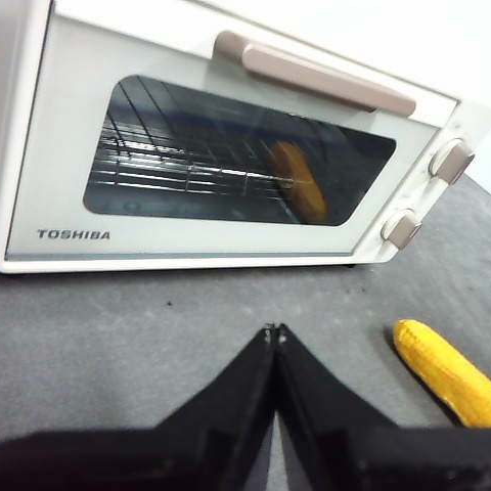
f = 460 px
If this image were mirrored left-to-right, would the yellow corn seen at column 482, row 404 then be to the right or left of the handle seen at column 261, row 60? Left.
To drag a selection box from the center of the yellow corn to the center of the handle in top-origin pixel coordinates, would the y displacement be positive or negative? Negative.
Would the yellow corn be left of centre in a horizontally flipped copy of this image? Yes.
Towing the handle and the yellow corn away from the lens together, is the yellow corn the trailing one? No.
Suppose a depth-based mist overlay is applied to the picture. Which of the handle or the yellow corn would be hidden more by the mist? The yellow corn.
